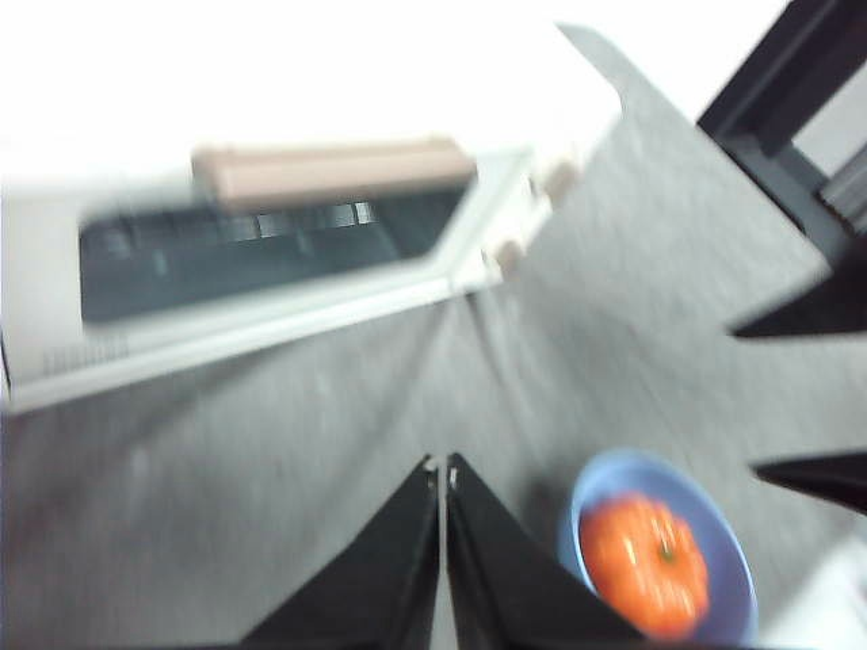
In the left-right direction, the orange pumpkin at (640, 549) is displaced from the claw by 4.9 inches to the right.
To line the gripper up with the wide blue bowl at (618, 473), it needs to move 4.8 inches to the right.
The remaining forward travel before the fingers are even with the orange pumpkin at (640, 549) is 8.5 inches.
In the gripper's forward direction, the gap from the tips to the wide blue bowl at (618, 473) measures 10.6 inches.
